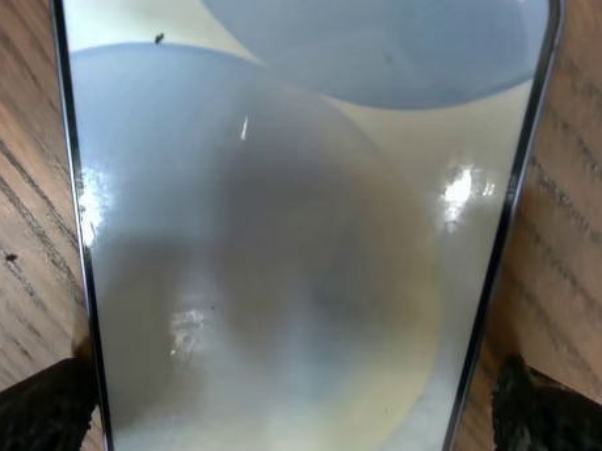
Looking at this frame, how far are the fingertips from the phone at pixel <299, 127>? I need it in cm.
approx 5.6 cm
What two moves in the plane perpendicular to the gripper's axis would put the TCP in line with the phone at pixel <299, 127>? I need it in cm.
right: 0.1 cm, up: 5.5 cm
